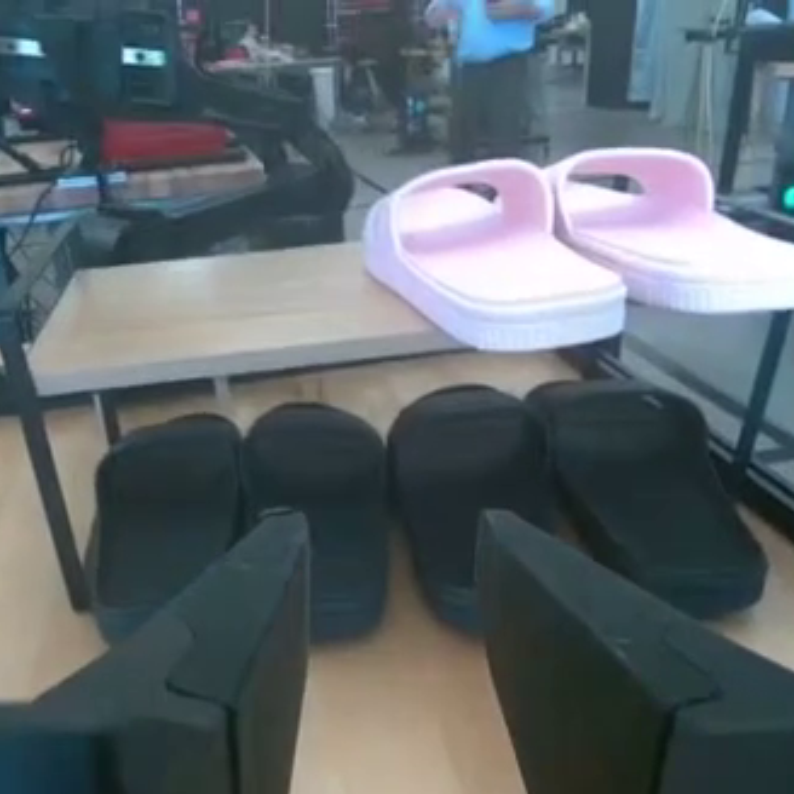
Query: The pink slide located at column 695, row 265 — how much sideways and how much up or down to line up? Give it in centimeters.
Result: right: 16.6 and up: 0.2
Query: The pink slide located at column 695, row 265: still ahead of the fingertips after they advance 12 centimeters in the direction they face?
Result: Yes
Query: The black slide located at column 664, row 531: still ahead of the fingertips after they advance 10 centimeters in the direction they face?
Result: Yes
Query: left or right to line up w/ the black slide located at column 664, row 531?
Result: right
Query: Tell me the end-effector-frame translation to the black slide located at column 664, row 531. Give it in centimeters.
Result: right: 17.7, down: 14.3 and forward: 28.7
